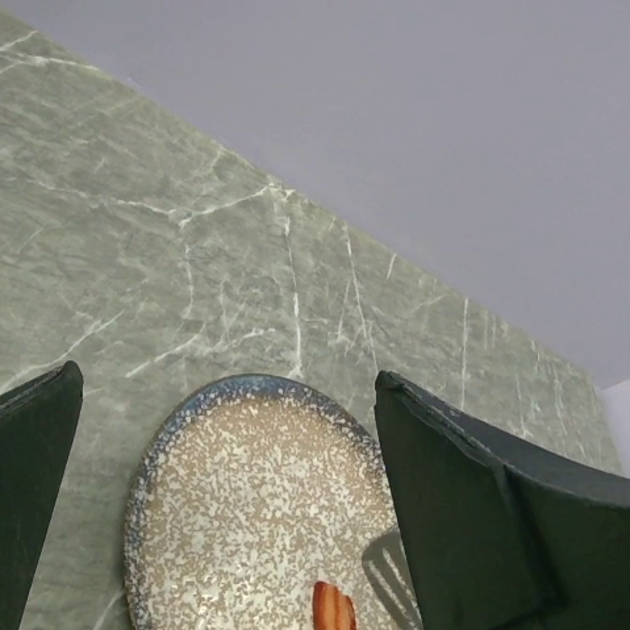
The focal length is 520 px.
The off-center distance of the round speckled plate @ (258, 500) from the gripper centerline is 1.4cm right.
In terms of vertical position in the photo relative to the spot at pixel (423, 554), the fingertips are further up.
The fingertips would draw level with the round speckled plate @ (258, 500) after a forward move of 6.2cm.
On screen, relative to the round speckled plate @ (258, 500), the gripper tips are higher.
